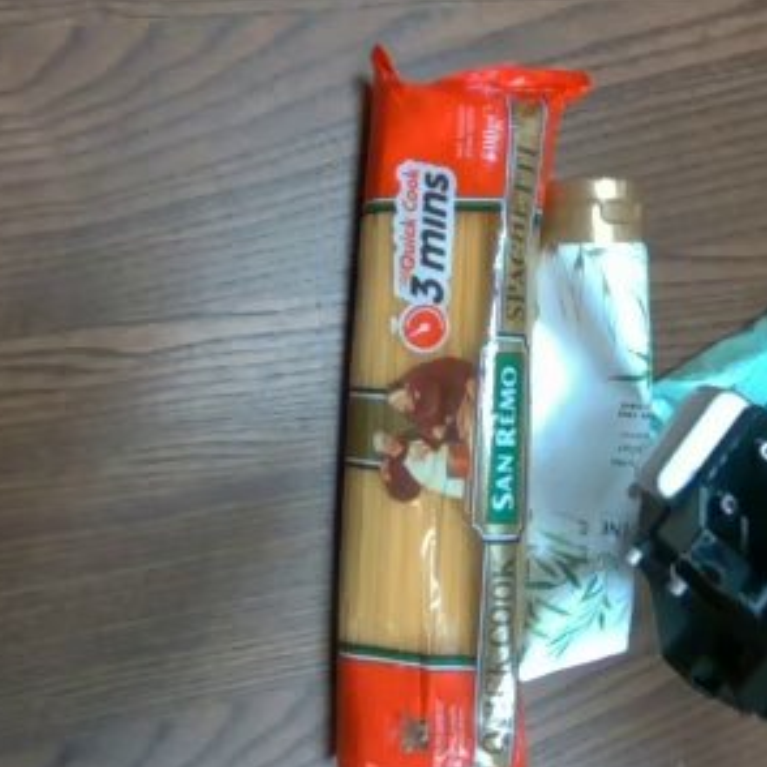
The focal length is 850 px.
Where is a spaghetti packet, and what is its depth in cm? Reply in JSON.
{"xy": [465, 126], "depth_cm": 33.5}
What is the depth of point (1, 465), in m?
0.332
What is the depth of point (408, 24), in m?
0.372
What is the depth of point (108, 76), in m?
0.342
